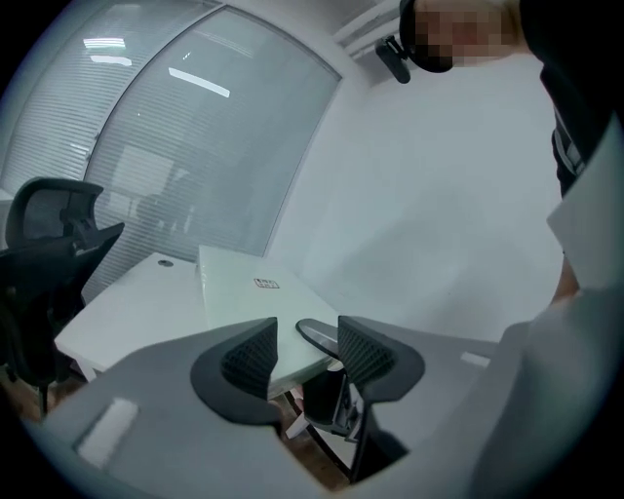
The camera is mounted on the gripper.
The spot at pixel (237, 191) — depth (centimetres)? Digits only. 67.8
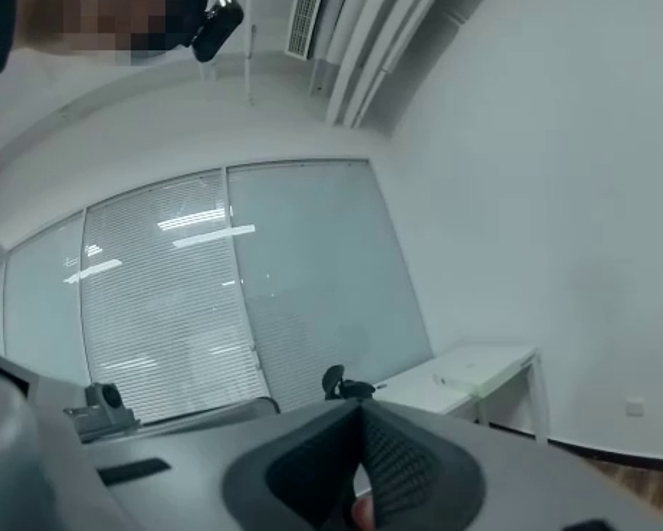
The spot at pixel (213, 239) — depth (centimetres)? Digits only. 123.7
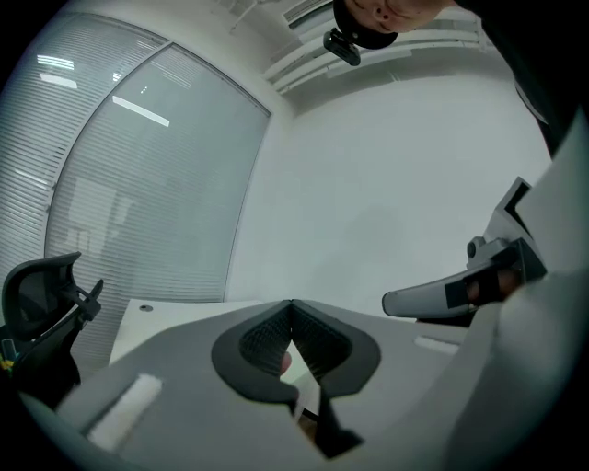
The spot at pixel (316, 191) — depth (centimetres)? Digits only. 91.2
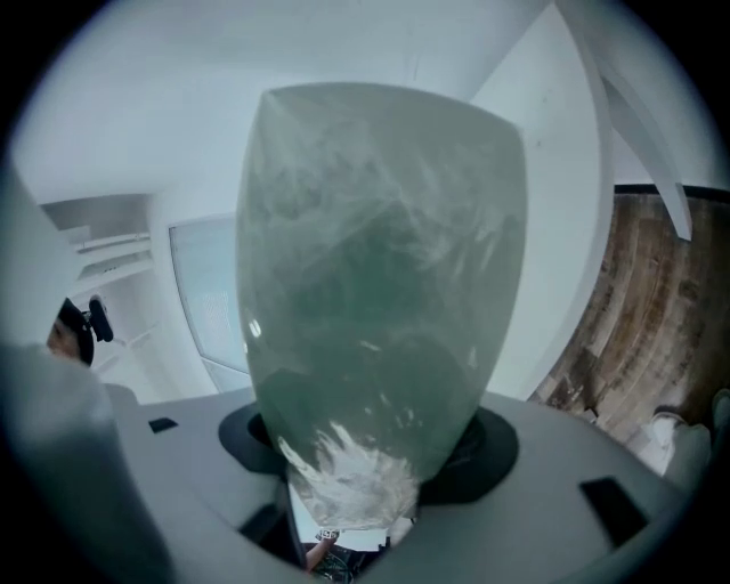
The spot at pixel (218, 354) — depth (centimetres)? Digits only. 105.6
